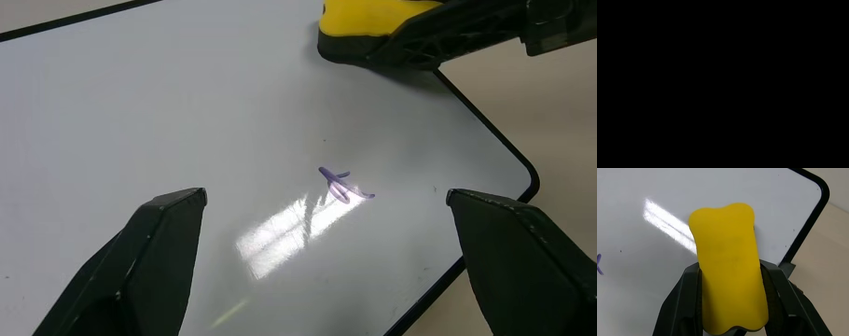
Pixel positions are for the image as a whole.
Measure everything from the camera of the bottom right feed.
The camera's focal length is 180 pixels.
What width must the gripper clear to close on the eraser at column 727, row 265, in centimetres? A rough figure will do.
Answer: Something like 3 cm.
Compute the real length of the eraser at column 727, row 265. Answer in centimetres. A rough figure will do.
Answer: It comes to about 6 cm.
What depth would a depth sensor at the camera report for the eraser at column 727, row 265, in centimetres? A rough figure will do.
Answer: That's 9 cm.
